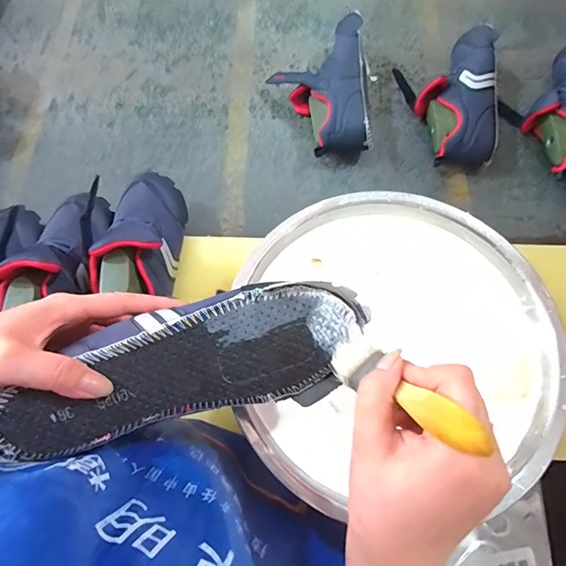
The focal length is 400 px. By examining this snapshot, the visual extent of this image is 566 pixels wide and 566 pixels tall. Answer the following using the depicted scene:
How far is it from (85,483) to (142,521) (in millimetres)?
44

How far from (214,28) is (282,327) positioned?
72.9 cm

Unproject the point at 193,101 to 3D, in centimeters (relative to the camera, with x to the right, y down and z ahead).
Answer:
(-15.7, -31.9, 69.5)

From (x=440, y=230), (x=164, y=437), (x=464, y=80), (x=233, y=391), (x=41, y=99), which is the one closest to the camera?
(x=233, y=391)

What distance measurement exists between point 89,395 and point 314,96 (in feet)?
1.836

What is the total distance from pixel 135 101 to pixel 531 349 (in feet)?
2.325

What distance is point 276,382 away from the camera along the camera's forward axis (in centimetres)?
29.0

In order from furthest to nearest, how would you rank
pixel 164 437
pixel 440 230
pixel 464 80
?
pixel 464 80 > pixel 440 230 > pixel 164 437

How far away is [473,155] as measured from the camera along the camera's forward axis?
23.83 inches

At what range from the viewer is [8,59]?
73.6 cm

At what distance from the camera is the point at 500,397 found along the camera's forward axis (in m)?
0.402

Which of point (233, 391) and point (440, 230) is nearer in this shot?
point (233, 391)

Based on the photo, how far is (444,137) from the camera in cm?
61.8

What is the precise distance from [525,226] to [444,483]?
1.771 feet

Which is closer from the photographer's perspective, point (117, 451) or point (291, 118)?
point (117, 451)

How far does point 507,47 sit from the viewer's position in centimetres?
73.0

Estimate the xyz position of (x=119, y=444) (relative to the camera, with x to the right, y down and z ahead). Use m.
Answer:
(-0.127, 0.125, 0.306)

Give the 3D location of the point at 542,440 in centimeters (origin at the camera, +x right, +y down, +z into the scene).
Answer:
(24.0, 14.6, 36.7)

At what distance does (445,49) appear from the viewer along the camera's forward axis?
2.418 feet

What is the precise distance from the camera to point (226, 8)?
0.787 meters

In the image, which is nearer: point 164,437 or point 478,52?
point 164,437

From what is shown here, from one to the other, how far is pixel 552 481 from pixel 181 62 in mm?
1306

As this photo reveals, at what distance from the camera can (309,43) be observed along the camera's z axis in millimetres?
747
